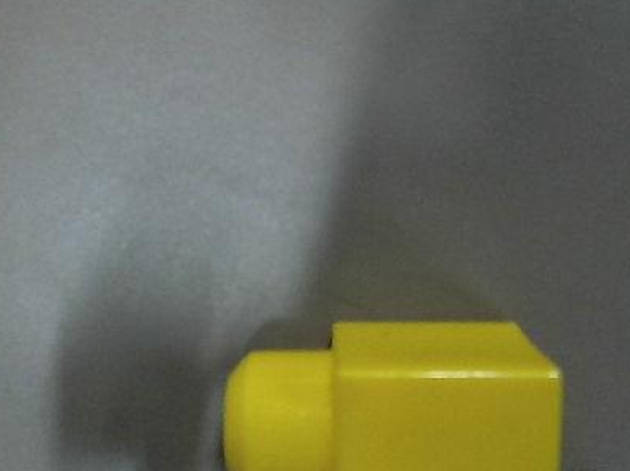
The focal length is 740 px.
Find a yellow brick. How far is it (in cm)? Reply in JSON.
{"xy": [443, 462], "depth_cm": 12.4}
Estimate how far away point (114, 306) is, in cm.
15.4
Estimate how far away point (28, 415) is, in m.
0.16
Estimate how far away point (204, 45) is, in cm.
14.6
